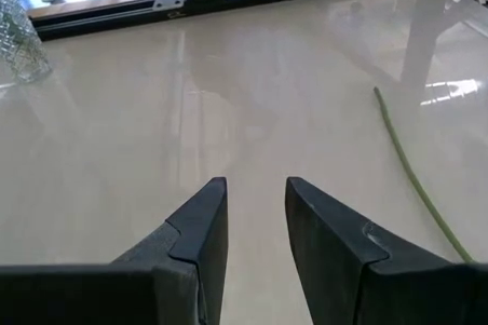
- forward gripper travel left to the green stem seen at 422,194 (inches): 5
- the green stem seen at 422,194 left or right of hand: right
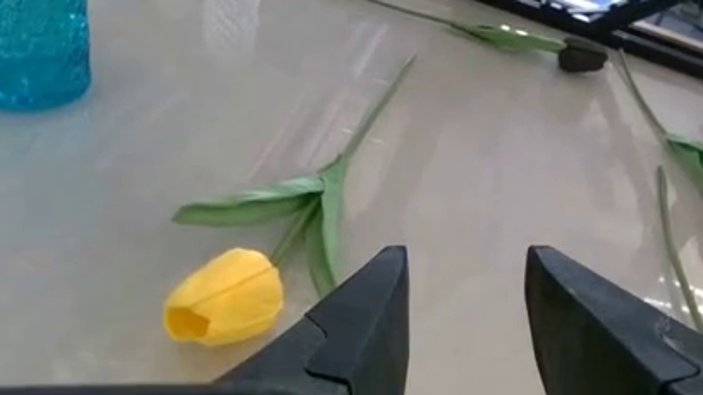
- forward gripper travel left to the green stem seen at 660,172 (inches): 12
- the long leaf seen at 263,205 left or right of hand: left
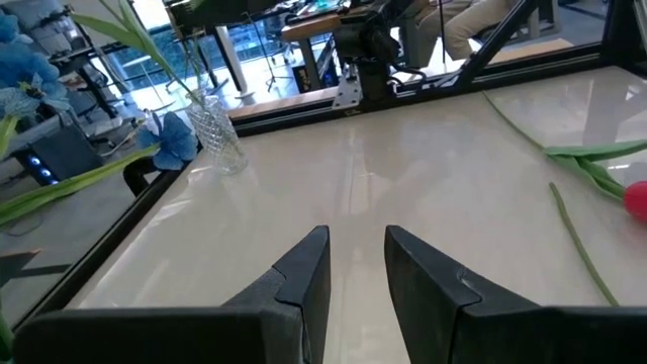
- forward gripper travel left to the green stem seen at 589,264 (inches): 4
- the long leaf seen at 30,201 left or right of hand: left
